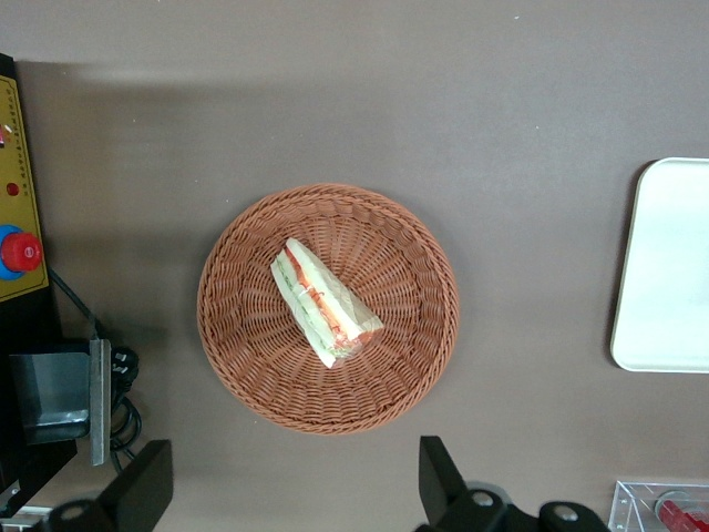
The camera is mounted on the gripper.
[request] How much distance separates the camera from the surface at (x=487, y=38), in centimeters? Digits only.
[reply] 47.4
[request] Camera distance of the surface at (x=370, y=246), in centimeters? Digits only.
[reply] 50.4
[request] Estimate depth: the basket at (x=249, y=366). [centimeters] Digits only.
[reply] 52.1
[request] How far from the camera would you say the sandwich at (x=326, y=305) is, in centimeters? Digits only.
[reply] 43.0
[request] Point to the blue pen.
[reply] not in view
[request] What is the distance between the surface at (x=494, y=181) and the tray at (x=665, y=266), measured point to point, in centimeters? Digits only.
[reply] 24.0
